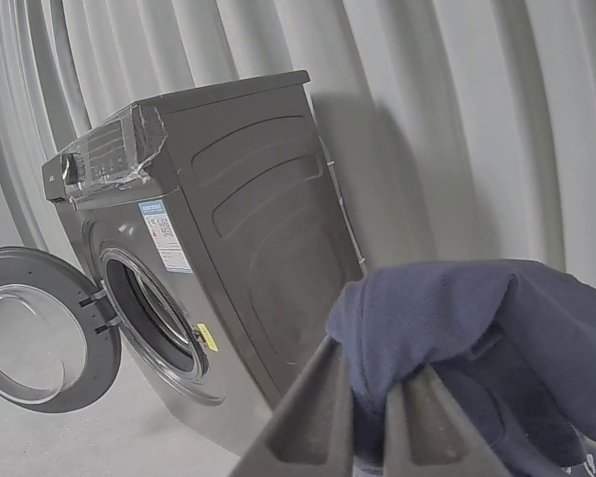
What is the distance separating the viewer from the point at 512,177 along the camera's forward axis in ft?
2.18

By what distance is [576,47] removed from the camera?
452 millimetres

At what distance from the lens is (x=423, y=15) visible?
62.5 cm

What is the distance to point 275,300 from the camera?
595 millimetres

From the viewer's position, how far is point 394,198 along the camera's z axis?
914 mm

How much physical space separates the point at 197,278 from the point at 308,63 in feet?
1.95

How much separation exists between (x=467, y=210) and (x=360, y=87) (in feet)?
1.37

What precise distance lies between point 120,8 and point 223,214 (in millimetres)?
1141

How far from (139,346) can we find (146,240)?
487mm

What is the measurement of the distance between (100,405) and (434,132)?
148.8 centimetres

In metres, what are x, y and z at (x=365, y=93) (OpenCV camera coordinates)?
(0.166, -0.364, 0.806)

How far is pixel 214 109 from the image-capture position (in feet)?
1.64

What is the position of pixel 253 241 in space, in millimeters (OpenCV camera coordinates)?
(-70, 6, 562)

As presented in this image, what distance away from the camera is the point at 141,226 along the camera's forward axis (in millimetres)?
516

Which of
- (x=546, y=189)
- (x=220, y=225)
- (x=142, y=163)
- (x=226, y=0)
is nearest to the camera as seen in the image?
(x=142, y=163)

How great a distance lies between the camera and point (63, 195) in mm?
682

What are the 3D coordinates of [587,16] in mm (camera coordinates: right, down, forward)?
(542, -394, 407)

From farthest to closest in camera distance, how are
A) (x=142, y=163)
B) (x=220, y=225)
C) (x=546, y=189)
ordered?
(x=546, y=189) > (x=220, y=225) > (x=142, y=163)

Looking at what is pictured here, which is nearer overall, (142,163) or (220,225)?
(142,163)

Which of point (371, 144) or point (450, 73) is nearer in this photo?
point (450, 73)

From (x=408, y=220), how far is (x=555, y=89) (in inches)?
20.03

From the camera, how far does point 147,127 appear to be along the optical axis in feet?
1.38
